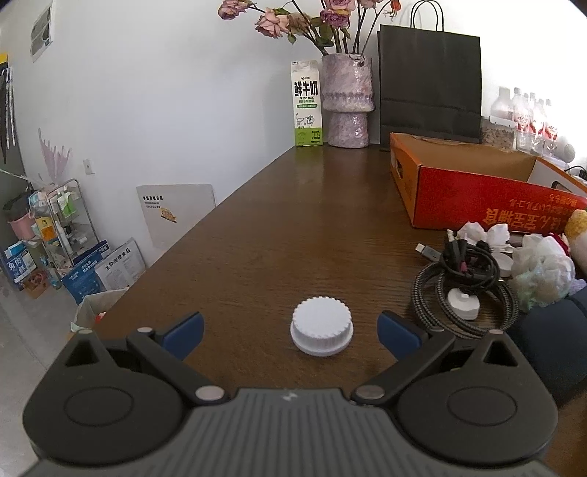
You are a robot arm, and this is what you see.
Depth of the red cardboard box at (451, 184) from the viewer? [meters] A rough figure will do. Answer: 0.25 meters
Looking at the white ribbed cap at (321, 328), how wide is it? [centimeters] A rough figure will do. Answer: 4 centimeters
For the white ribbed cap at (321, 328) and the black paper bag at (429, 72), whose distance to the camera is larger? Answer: The black paper bag
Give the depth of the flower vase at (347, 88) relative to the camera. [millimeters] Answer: 556 millimeters
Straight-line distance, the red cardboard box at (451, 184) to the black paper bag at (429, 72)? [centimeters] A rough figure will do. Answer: 44 centimeters
